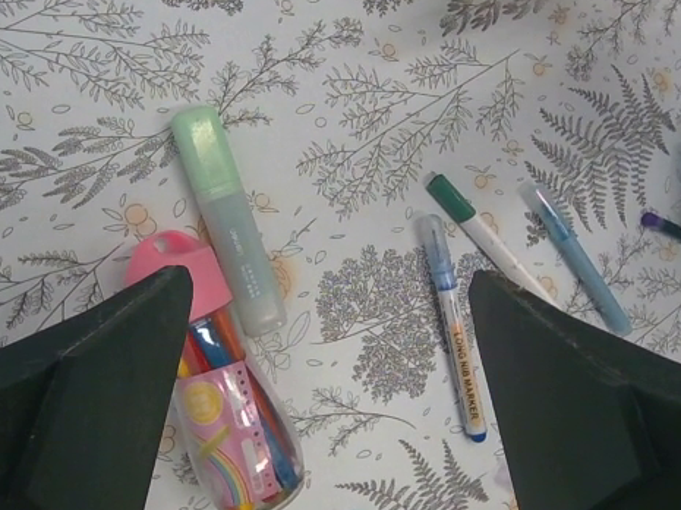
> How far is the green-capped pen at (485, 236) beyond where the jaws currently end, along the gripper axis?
12.6 cm
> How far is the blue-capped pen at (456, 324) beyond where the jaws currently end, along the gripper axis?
7.9 cm
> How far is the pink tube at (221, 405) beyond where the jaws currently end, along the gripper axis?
1.3 cm
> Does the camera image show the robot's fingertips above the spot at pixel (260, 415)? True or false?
true
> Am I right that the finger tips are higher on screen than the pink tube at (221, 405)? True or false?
true
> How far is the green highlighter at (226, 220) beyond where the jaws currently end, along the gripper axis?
9.5 cm
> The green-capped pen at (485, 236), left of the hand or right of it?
right
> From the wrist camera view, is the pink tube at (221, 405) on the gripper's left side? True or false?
true
